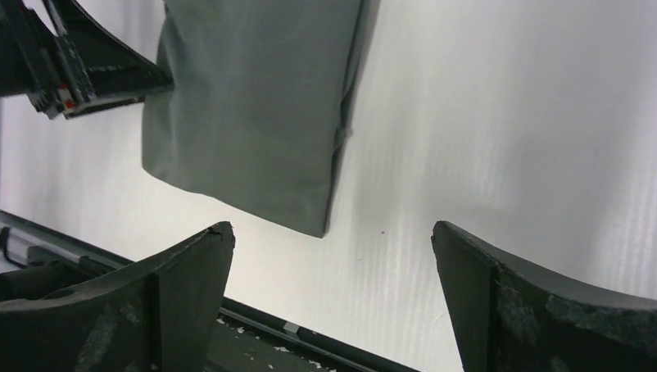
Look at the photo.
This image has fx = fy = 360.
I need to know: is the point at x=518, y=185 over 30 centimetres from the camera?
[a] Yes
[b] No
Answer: [b]
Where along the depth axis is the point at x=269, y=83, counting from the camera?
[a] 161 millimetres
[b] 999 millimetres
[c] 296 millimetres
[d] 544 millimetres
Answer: [c]
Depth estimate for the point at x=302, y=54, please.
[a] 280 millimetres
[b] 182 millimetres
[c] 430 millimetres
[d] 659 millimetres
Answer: [a]
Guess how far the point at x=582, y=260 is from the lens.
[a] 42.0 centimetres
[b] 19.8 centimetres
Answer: [b]
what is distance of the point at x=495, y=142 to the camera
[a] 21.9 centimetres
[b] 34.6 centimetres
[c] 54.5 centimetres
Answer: [a]
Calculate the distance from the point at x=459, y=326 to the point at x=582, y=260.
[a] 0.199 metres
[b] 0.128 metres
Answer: [b]
